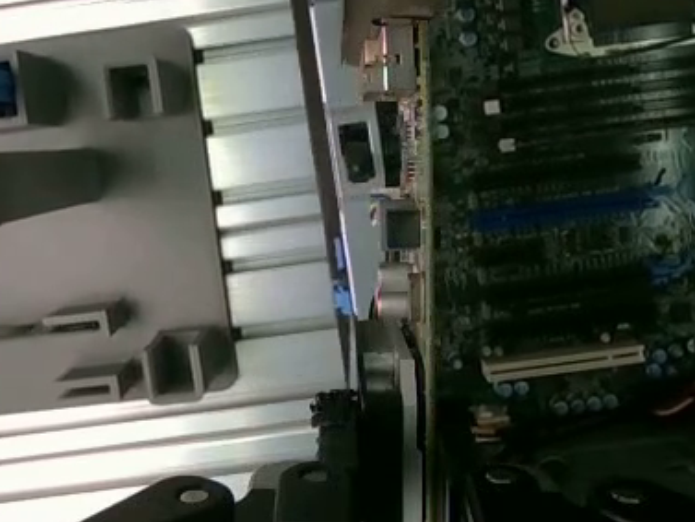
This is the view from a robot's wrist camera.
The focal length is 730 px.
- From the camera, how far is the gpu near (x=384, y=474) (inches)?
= 5.6
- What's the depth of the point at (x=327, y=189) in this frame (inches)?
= 15.6
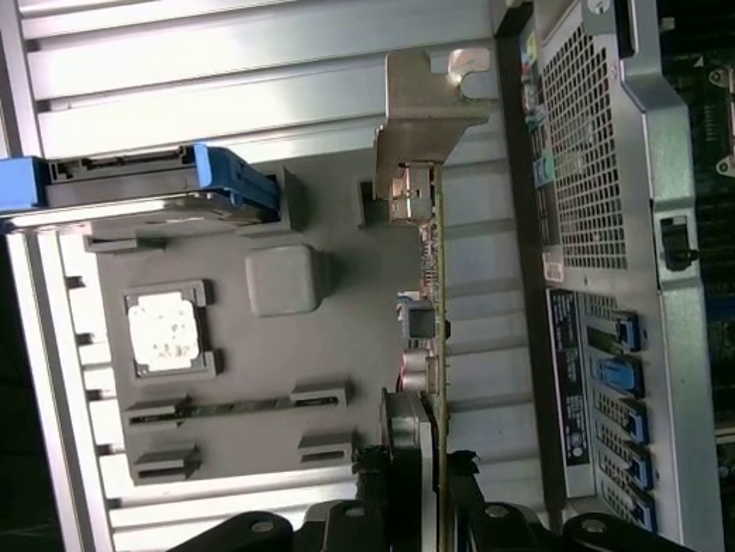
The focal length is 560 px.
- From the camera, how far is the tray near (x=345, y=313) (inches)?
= 14.8
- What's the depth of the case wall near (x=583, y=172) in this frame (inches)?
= 10.6
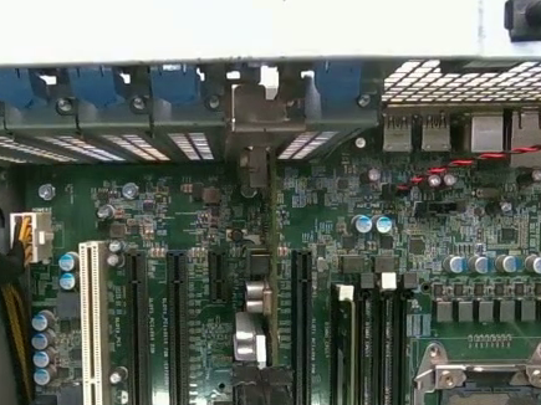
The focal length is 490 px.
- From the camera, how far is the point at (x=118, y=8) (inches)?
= 3.6
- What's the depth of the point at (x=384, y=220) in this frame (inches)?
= 9.5
